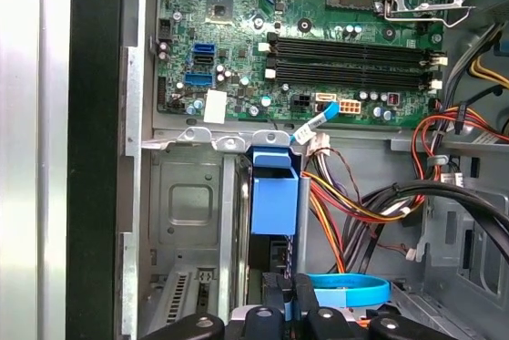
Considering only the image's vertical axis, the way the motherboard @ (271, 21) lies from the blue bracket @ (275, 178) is up.
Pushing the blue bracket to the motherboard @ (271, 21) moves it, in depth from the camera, farther
